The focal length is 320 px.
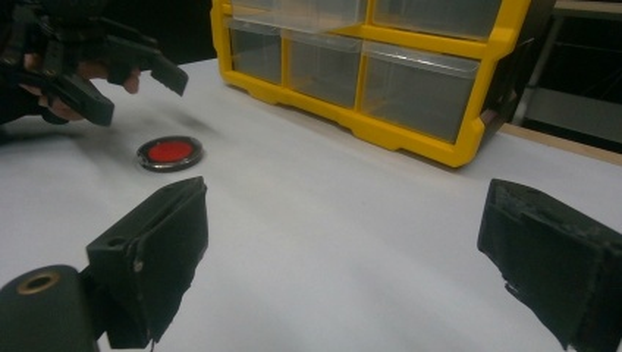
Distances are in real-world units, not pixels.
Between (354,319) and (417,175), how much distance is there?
0.571 feet

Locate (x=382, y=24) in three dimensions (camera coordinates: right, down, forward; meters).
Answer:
(0.071, -0.150, 0.314)

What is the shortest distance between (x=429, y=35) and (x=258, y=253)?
239 mm

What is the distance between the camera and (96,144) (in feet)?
1.106

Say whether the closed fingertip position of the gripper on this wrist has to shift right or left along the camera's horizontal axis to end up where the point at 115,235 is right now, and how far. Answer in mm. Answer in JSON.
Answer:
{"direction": "left", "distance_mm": 50}

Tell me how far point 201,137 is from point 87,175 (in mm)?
116

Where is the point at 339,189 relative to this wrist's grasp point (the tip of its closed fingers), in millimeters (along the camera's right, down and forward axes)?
(17, 6, 172)

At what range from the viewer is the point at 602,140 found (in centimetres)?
139.1

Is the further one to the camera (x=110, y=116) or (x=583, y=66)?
(x=583, y=66)

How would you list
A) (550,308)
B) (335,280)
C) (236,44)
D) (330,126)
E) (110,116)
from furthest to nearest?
1. (236,44)
2. (330,126)
3. (110,116)
4. (335,280)
5. (550,308)

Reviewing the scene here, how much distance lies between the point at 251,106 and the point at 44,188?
25.3cm

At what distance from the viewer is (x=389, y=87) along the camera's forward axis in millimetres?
334

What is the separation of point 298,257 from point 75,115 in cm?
26.3

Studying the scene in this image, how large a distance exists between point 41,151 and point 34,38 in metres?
0.116

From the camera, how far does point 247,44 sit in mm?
459

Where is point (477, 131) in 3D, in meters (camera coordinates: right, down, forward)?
(0.151, -0.040, 0.286)

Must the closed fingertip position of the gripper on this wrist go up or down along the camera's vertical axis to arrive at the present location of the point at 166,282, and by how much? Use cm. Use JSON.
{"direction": "down", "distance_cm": 1.8}

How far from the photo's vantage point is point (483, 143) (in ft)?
1.110

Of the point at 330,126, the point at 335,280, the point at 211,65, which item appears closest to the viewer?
the point at 335,280

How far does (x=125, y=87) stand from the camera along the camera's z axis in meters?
0.329

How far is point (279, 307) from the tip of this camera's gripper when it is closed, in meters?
0.101

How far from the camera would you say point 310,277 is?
0.658 ft

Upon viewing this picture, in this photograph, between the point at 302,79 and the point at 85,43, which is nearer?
the point at 85,43

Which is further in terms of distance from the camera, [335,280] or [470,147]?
[470,147]

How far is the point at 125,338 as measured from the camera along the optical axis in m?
0.068

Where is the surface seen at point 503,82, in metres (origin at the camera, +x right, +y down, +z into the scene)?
(0.186, -0.089, 0.304)

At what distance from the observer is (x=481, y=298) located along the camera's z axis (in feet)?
0.630
